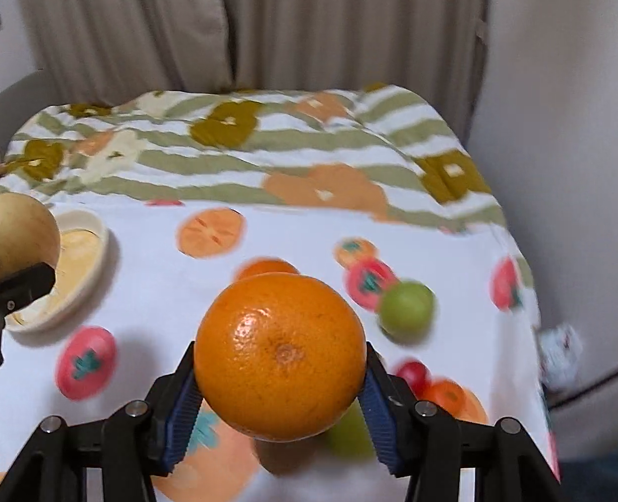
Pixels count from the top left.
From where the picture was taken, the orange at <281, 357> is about 80 mm away.
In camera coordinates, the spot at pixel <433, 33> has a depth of 939 mm.
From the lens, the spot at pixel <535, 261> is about 740 mm away.
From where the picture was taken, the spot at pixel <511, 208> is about 881 mm away.
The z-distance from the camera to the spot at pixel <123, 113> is 1136 mm.
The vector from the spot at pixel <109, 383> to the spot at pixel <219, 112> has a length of 939 mm.
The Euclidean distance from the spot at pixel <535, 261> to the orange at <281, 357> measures 961 mm.
